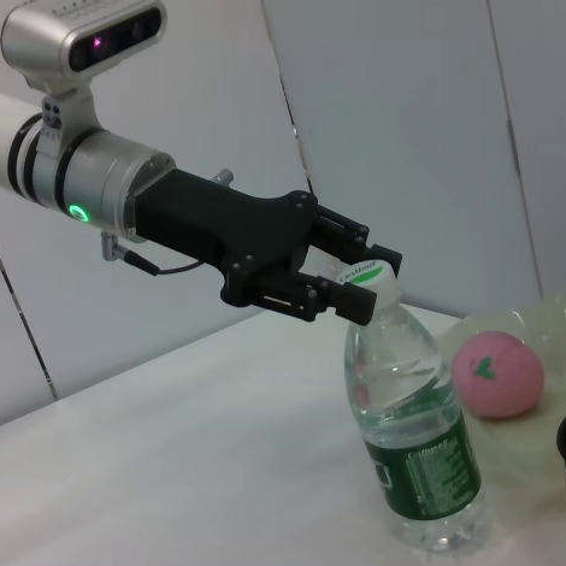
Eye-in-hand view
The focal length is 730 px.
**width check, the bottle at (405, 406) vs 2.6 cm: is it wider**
yes

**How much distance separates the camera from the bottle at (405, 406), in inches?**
approximately 15.8 in

